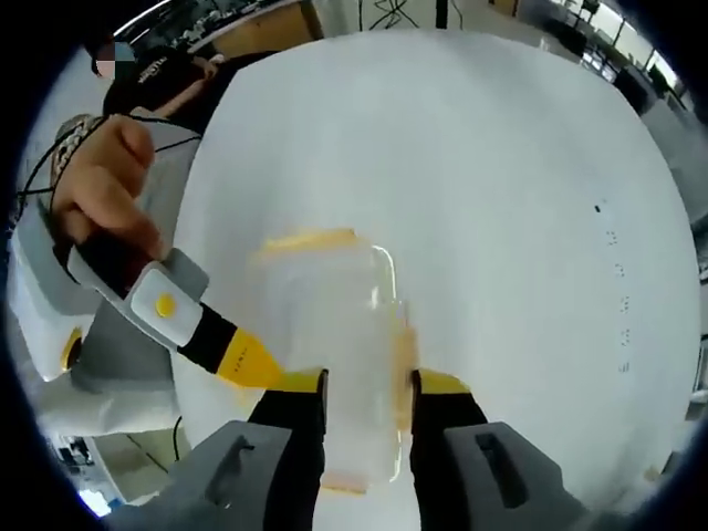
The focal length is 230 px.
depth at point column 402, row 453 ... 16.6 cm
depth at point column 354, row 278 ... 20.7 cm
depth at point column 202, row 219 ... 25.7 cm
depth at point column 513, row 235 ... 19.0 cm
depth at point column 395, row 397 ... 18.0 cm
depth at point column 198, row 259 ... 24.5 cm
